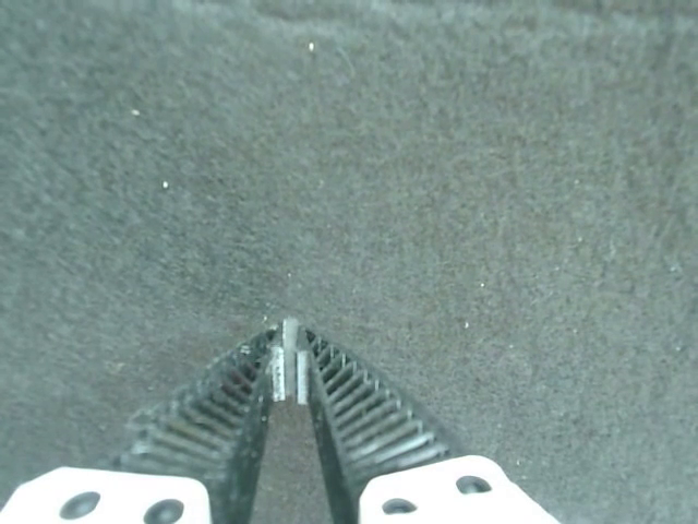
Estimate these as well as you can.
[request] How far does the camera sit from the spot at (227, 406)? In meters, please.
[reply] 0.093 meters
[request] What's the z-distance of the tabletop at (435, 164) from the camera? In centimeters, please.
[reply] 14.9 centimeters
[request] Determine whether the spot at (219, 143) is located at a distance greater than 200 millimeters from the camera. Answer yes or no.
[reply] no
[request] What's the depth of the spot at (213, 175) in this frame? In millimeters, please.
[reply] 144 millimeters
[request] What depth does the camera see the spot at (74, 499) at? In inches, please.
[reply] 2.8 inches
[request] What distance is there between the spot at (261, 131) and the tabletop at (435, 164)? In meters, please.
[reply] 0.052 meters
